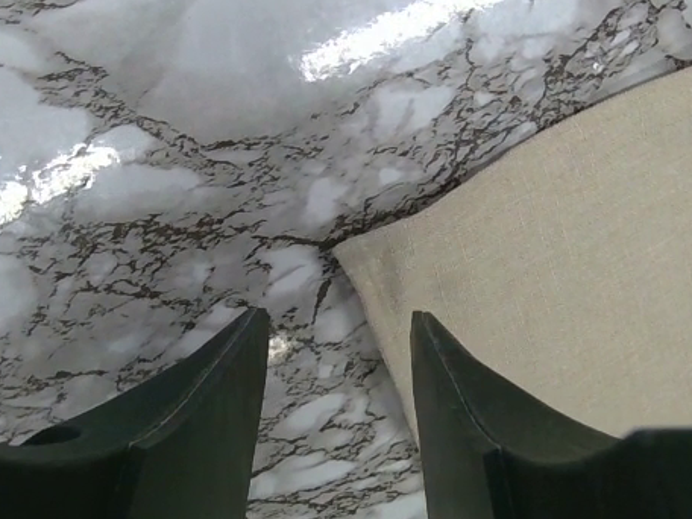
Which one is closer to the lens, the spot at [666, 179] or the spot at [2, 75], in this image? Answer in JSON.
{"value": "spot at [2, 75]"}

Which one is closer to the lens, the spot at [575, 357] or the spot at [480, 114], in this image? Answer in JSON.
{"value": "spot at [480, 114]"}

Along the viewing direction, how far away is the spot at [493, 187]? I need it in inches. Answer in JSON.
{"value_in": 8.0}

